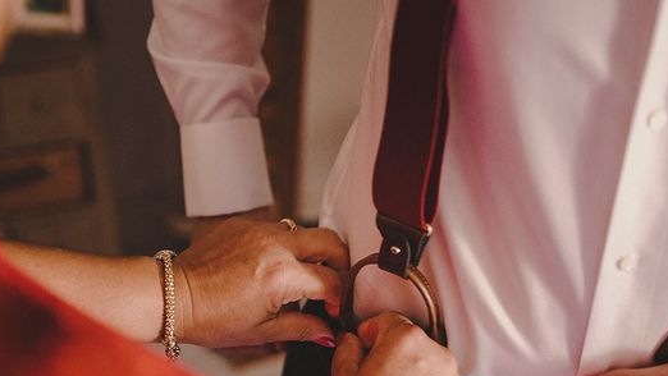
**longest dimension the gold bracelet at <168, 303>
Use cm.**
roughly 6.8 cm

**need distance the white shirt cuff at <224, 168> to the gold bracelet at <168, 303>
Use cm.**
roughly 14.3 cm

**How do the gold bracelet at <168, 303> and the white shirt cuff compare, which is closer to the camera?**
the gold bracelet

